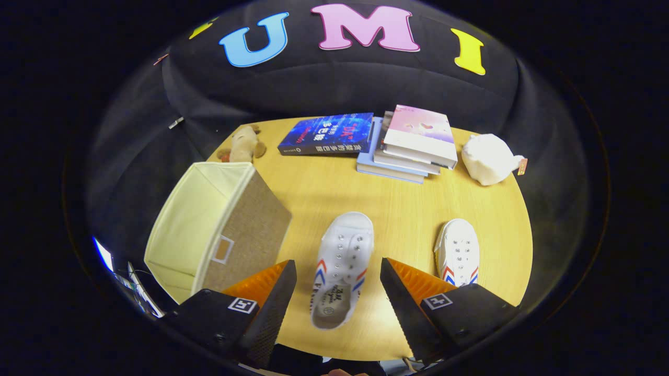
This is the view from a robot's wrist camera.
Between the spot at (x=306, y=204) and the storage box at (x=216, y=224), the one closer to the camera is the storage box at (x=216, y=224).
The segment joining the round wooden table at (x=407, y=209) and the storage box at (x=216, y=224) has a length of 33.9 cm.
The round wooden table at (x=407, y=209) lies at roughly 33.6 cm from the camera.
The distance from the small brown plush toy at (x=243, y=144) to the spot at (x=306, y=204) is 34.7 cm.
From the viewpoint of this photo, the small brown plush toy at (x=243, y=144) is 48.6 cm away.
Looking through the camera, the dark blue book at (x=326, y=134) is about 43.9 cm away.
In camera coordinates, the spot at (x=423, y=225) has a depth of 30.6 cm.
